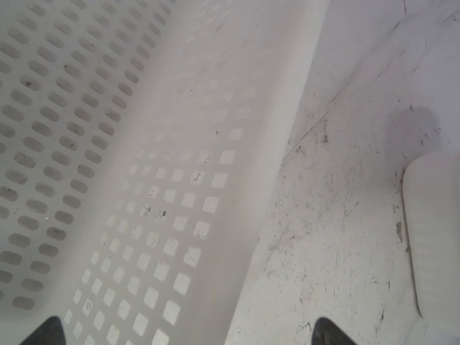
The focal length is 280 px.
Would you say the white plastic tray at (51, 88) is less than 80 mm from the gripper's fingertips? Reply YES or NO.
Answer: NO.
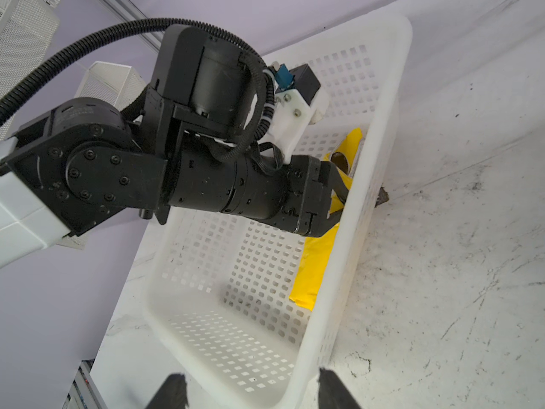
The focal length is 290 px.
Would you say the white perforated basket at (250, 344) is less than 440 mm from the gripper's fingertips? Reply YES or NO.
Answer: YES.
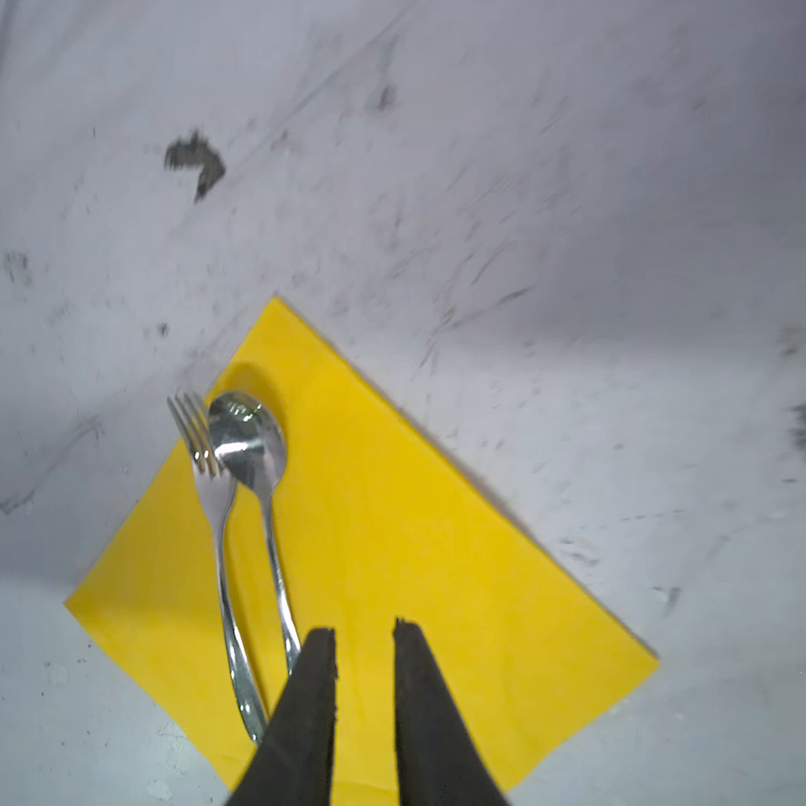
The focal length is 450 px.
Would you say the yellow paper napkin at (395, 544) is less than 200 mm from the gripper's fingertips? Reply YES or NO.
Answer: YES.
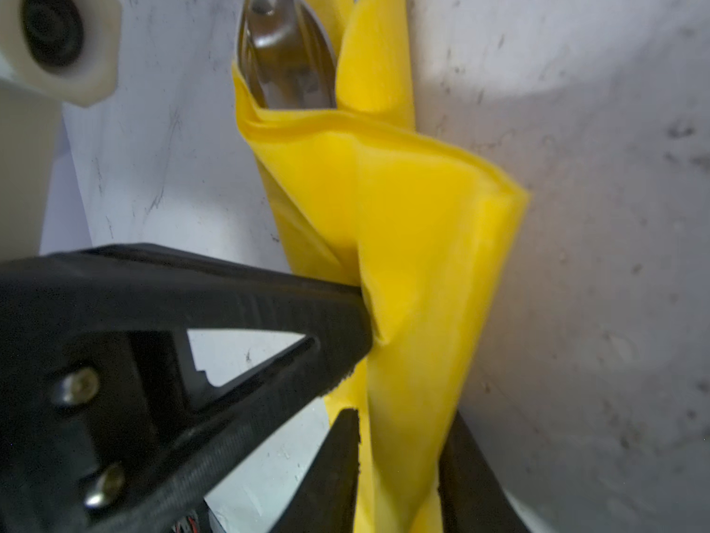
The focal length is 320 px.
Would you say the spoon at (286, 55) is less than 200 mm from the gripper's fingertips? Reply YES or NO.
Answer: YES.
